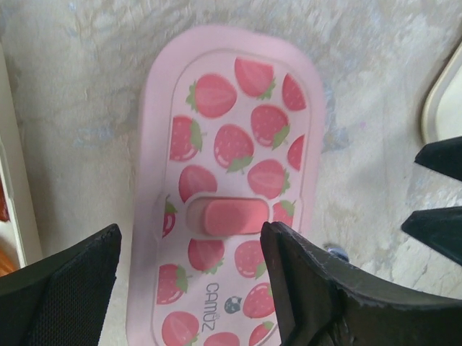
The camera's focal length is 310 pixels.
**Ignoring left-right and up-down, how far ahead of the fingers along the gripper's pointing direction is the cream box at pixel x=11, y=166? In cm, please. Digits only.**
1.7

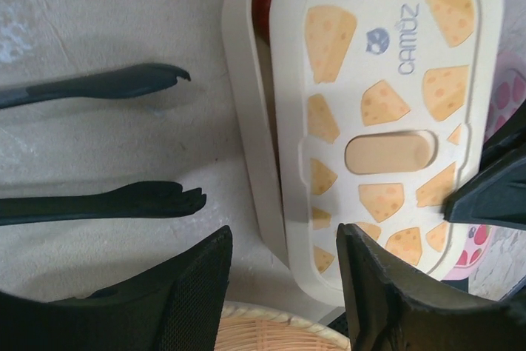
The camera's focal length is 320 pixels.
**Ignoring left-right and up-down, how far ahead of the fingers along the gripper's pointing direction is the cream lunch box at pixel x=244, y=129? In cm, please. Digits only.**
5.9

